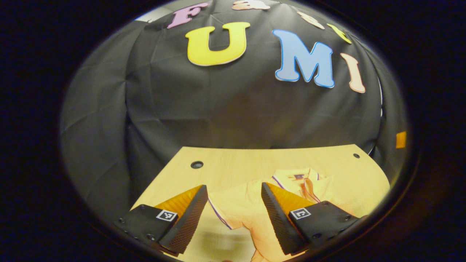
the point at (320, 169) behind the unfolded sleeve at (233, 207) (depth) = 11.3 cm
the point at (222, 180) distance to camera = 38.2 cm
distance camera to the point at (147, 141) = 62.3 cm
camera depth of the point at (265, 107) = 50.8 cm
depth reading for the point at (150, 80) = 47.5 cm
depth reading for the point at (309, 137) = 54.7 cm
